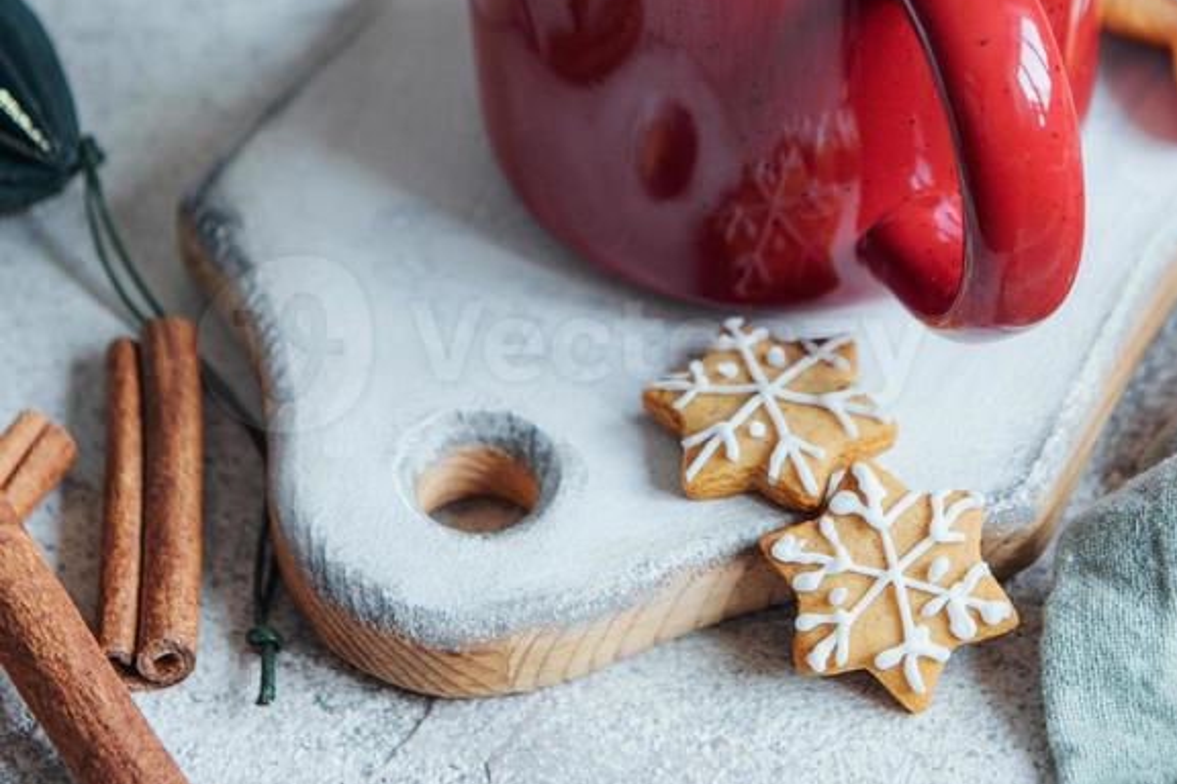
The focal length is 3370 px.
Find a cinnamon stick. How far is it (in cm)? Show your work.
Pixel: (170, 503)
Edges: (166, 682), (174, 319)
Span in pixels = sqrt((174 - 166)^2 + (682 - 319)^2) = 363 px
Real span: about 4.6 cm
Depth = focal length * real span / span in pixels = 3370 * 4.6 / 363 = 42.7 cm
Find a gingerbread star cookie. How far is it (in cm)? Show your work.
Pixel: (769, 415)
Edges: (648, 413), (887, 419)
Span in pixels = sqrt((887 - 648)^2 + (419 - 413)^2) = 239 px
Real span: about 3.0 cm
Depth = focal length * real span / span in pixels = 3370 * 3.0 / 239 = 42.3 cm
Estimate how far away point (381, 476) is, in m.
0.418
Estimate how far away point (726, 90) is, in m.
0.410
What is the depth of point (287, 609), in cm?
42.0
